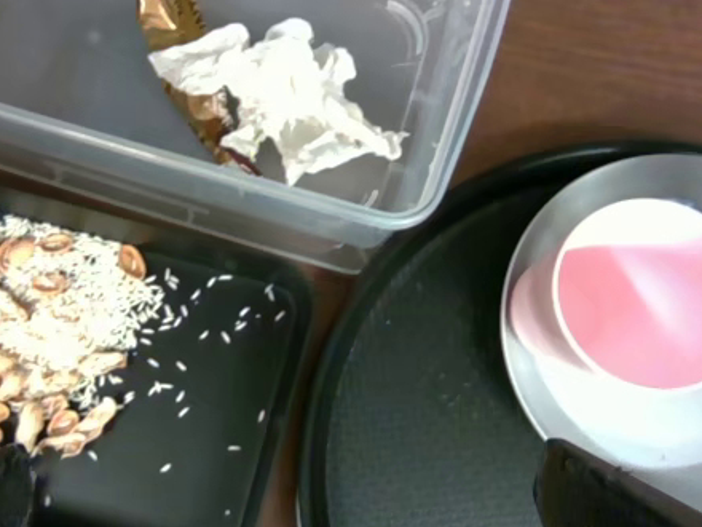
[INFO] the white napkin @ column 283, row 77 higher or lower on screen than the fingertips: Higher
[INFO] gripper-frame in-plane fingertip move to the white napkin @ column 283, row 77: Left 0.3cm and up 5.2cm
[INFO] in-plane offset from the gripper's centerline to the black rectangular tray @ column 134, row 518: Left 8.4cm and down 16.4cm
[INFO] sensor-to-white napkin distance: 26.9cm
